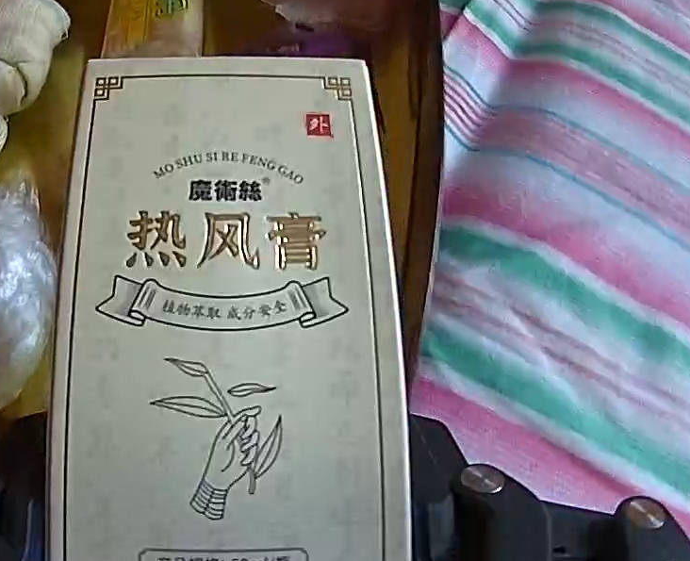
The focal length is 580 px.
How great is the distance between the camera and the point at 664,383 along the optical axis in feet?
0.662

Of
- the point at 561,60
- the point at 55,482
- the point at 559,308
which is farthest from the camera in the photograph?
the point at 561,60

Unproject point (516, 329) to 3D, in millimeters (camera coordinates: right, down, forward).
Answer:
(63, 19, 205)

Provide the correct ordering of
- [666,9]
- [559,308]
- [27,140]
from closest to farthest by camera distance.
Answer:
1. [559,308]
2. [27,140]
3. [666,9]

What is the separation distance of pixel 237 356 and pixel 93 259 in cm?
2.6

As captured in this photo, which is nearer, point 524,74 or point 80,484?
point 80,484

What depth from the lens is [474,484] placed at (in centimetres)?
8.5

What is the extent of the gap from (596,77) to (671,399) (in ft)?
0.530

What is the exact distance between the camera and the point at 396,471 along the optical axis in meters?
0.080

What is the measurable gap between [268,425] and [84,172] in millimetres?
48

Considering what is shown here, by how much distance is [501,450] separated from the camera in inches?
7.35

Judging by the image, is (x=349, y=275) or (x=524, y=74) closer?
(x=349, y=275)

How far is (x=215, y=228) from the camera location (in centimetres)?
8.5

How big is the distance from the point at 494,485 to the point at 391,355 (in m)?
0.027

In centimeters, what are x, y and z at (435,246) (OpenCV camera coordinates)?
(2.5, -0.9, 15.9)

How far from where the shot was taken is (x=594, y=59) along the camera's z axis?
27.2cm

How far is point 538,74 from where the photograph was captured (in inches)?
10.61

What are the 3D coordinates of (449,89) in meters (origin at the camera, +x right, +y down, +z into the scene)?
(0.051, -0.087, 0.257)

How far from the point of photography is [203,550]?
0.072 meters

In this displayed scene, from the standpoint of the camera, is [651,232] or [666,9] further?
[666,9]

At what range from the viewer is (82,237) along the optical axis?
0.080m

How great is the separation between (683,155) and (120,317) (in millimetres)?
276
